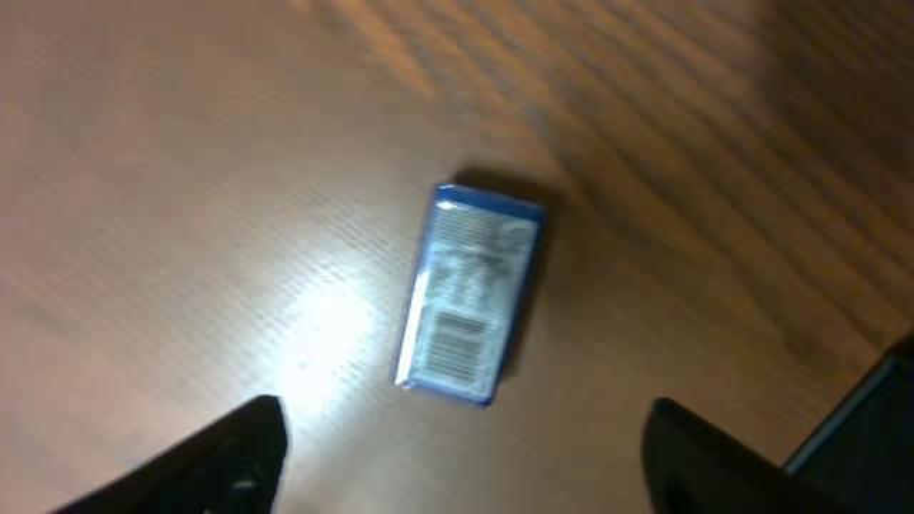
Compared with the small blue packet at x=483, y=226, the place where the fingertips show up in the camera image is lower.
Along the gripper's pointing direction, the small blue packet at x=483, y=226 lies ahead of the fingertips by 3 inches.
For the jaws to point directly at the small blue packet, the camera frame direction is up.
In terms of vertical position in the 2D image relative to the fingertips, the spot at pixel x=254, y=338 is further up.
